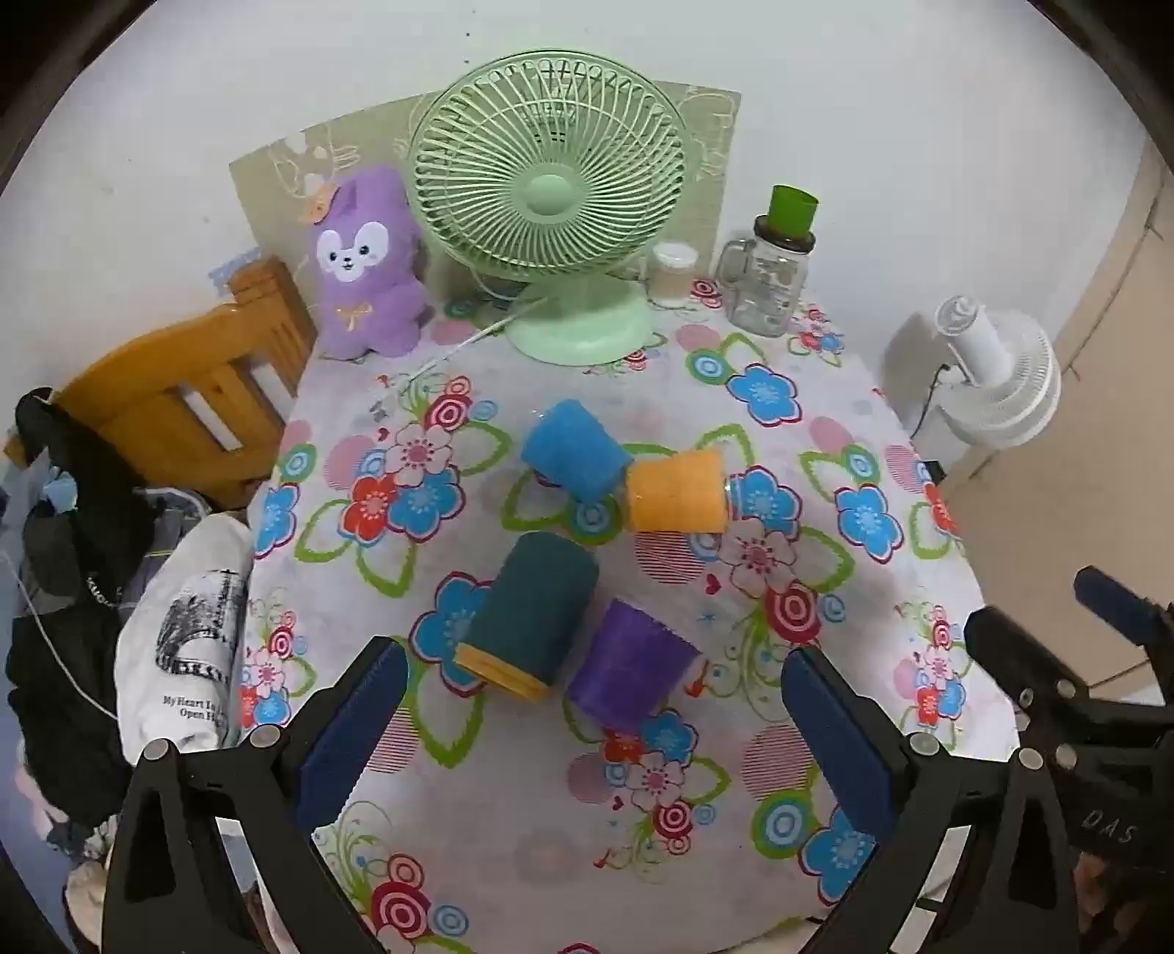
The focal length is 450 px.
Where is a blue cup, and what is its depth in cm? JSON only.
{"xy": [569, 445], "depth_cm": 34.6}
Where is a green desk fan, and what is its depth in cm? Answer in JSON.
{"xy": [548, 164], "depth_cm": 24.2}
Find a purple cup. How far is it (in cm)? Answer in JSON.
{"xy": [637, 660], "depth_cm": 26.0}
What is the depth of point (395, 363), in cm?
47.8
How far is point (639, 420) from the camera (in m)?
0.43
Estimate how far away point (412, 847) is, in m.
0.24
